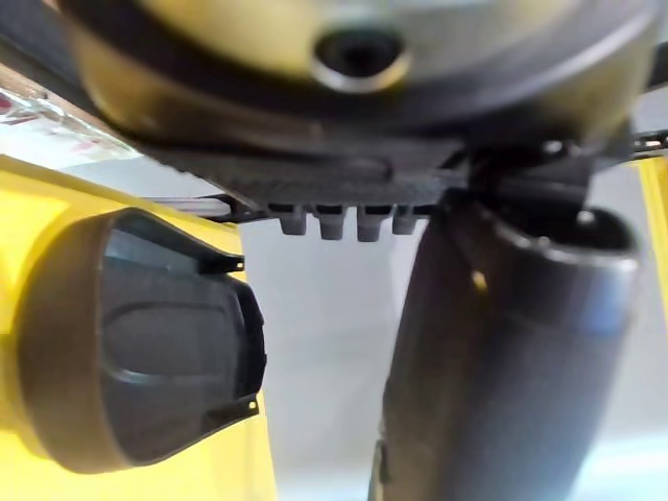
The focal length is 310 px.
Find the distance between pixel 149,397 and the camera. In m, please. No need to be exact. Digits only.
Answer: 0.20
depth from camera for pixel 201,106
In m, please. No need to be exact. Digits only.
Answer: 0.04
Which is further off, pixel 423,194 or pixel 134,428?
Answer: pixel 134,428
At what distance from the camera does pixel 173,438 appear? In m, please. No need to be exact. Digits only.
Answer: 0.21
Checking: how far is pixel 271,113 from my camera right now? In m, please. No need to be exact. Digits only.
Answer: 0.04
Find the distance between pixel 380,447 and the camera. In m, please. No need to be exact. Digits only.
Answer: 0.07
dist pixel 380,447 to pixel 149,397? In m, please. No need to be exact. Digits only.
Answer: 0.20
Could you tell me how far apart pixel 201,106 and pixel 134,428 really are? In m, please. No need to be exact. Digits only.
Answer: 0.21
